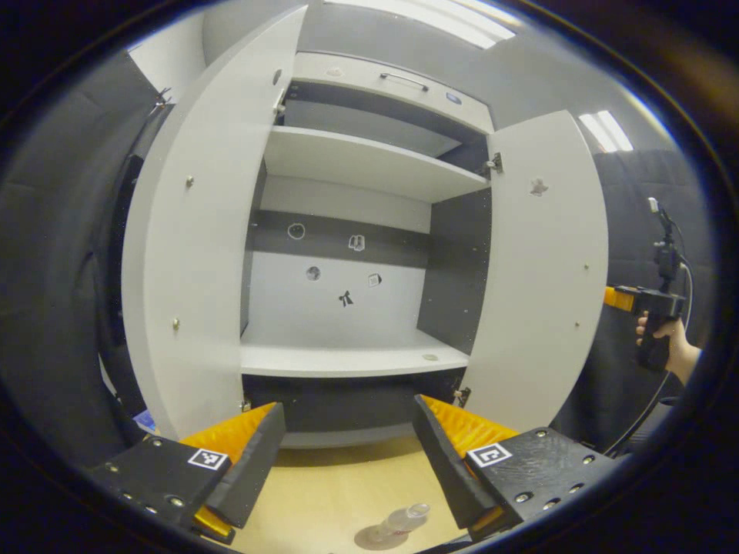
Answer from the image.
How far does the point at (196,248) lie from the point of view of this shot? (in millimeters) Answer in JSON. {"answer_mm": 146}
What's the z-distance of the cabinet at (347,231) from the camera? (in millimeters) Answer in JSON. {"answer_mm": 658}
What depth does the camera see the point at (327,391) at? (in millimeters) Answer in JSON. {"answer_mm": 624}
